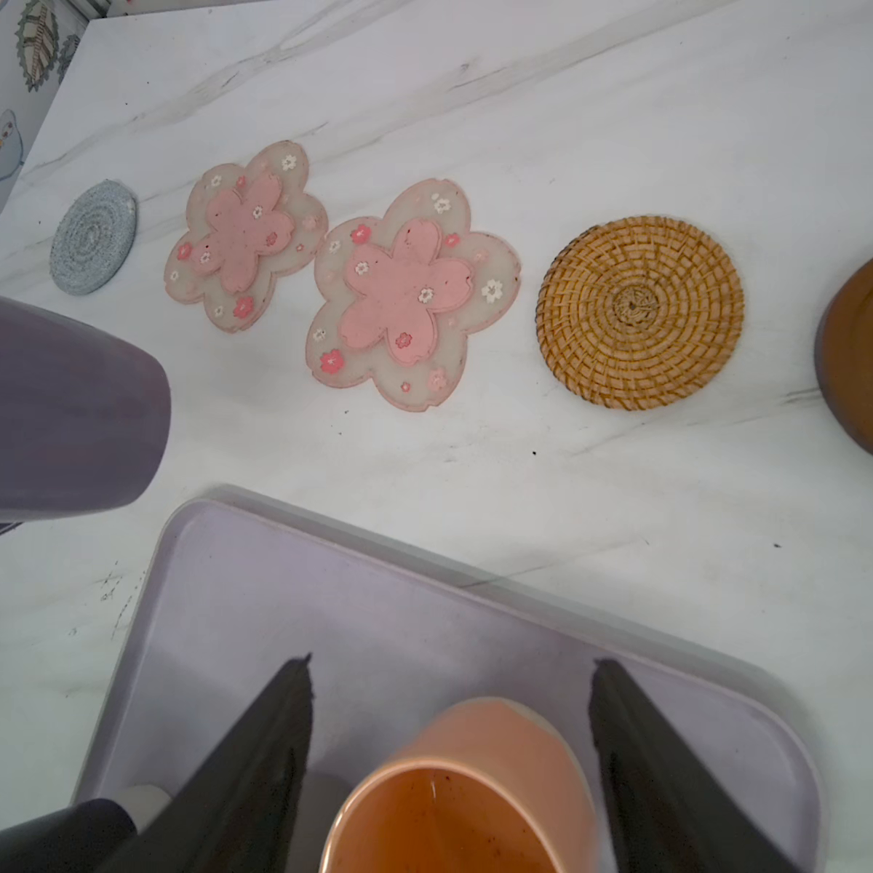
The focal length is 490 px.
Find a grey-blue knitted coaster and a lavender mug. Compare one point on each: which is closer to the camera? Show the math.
Grey-blue knitted coaster: at (94, 238), depth ≈ 45.5 cm
Lavender mug: at (7, 410), depth ≈ 17.2 cm
Depths: 17.2 < 45.5
Closer: lavender mug
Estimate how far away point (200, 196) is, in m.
0.42
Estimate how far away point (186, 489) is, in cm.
35.5
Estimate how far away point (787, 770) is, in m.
0.20
